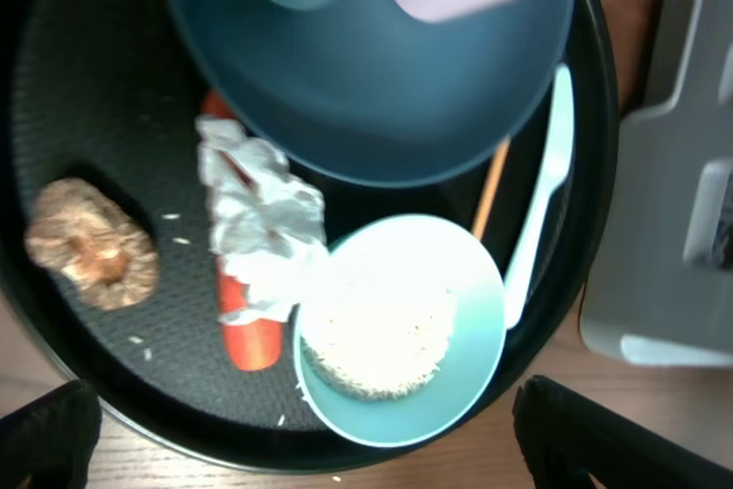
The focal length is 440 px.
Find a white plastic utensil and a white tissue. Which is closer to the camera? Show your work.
White plastic utensil: at (559, 131), depth ≈ 28.1 cm
White tissue: at (268, 238), depth ≈ 18.0 cm
Comparison: 18.0 < 28.1
Closer: white tissue
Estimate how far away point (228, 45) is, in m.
0.21
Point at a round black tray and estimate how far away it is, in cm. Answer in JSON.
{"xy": [14, 135], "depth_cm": 19.7}
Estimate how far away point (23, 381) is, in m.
0.21
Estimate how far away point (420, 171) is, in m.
0.22
